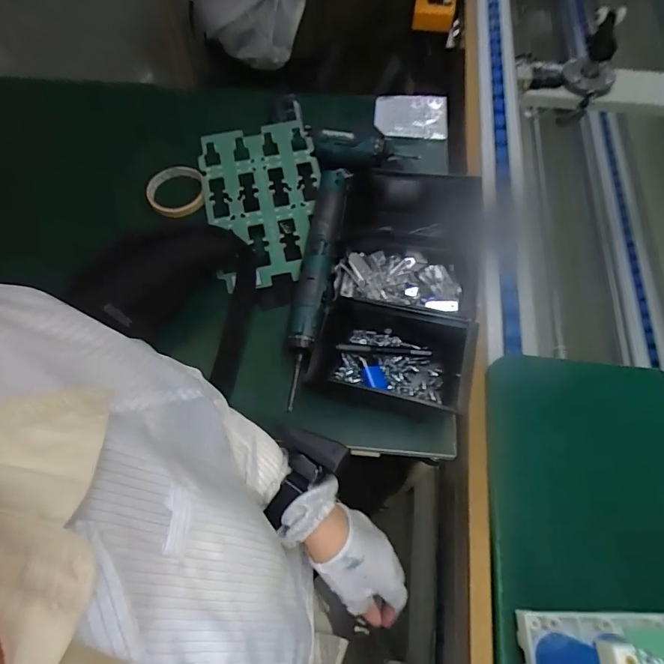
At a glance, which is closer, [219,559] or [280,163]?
[219,559]

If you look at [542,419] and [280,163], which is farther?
[280,163]

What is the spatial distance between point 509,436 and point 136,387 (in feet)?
1.214

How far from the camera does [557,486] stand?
0.451 m

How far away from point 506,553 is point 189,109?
2.708 feet

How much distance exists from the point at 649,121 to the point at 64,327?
1.137m

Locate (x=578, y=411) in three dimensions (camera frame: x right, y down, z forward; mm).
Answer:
(248, 80, 440)

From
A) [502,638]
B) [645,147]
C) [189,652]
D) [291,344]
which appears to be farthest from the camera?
[645,147]

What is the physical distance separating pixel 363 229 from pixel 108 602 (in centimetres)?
46.7

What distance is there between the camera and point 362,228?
0.564 metres

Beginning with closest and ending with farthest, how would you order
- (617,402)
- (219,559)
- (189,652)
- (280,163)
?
(189,652)
(219,559)
(617,402)
(280,163)

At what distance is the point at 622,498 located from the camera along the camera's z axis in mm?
429

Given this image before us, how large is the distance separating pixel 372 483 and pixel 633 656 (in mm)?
522

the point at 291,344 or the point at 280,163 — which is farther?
the point at 280,163

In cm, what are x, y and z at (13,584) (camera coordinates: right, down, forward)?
(-12.9, 10.2, 17.8)

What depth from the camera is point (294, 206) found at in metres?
0.619

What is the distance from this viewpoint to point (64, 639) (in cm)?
17.6

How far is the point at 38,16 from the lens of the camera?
93.3 cm

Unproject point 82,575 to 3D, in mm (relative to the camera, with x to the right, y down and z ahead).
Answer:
(-103, 101, 181)

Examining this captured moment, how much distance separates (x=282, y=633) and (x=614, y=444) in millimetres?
350

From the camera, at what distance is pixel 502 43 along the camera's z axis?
0.794 m

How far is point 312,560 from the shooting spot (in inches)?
16.71

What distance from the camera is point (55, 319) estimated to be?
10.49 inches
